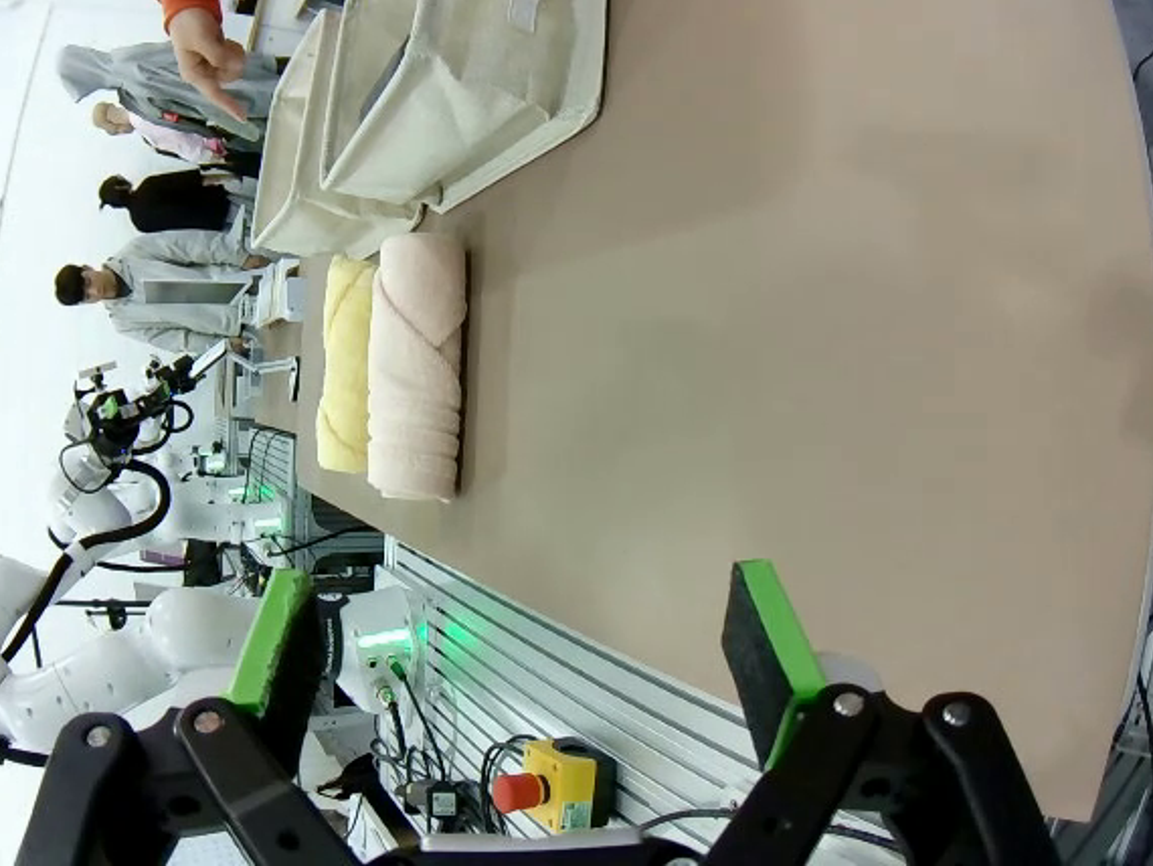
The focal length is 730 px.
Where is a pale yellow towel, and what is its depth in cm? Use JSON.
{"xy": [346, 304], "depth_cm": 71.4}
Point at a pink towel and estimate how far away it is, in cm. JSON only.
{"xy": [419, 290], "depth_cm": 56.4}
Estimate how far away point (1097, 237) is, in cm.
18.3
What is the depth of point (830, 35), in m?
0.281
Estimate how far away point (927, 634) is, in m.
0.233
